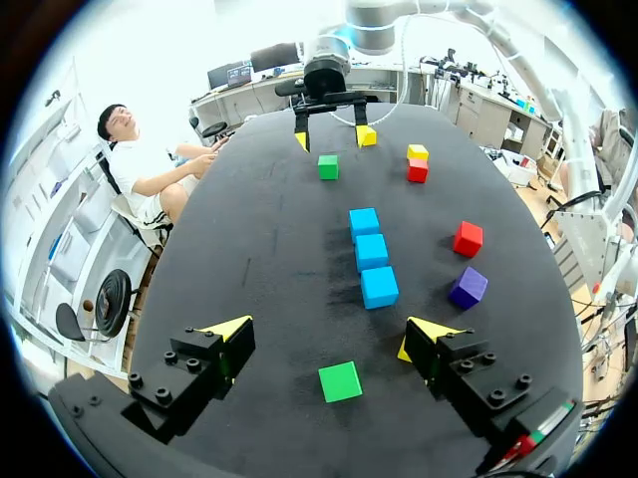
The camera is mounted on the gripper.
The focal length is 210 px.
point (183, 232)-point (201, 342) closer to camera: Point (201, 342).
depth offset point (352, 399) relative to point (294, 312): -5.8 cm.
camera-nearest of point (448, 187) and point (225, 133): Point (448, 187).
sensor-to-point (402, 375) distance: 16.0 cm.
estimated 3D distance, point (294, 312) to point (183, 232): 25.1 cm.
